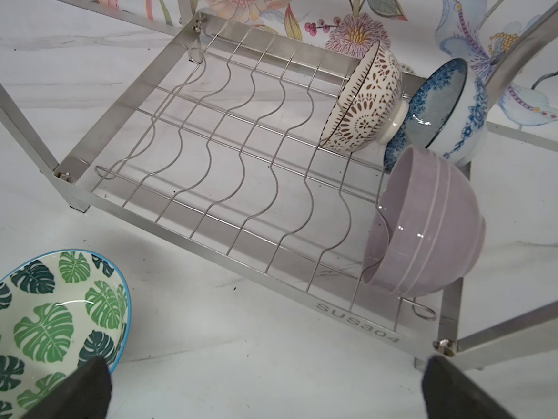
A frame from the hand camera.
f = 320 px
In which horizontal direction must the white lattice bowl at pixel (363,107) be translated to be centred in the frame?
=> left
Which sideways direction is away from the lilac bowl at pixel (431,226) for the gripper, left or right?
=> left
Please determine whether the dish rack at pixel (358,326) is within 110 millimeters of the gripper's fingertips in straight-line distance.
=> No
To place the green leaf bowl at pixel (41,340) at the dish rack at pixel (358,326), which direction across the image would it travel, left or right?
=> right
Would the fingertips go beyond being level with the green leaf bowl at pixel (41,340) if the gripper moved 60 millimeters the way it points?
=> No
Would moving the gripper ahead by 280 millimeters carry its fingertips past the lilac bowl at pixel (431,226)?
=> Yes
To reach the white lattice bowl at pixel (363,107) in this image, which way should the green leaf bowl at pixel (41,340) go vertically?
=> up
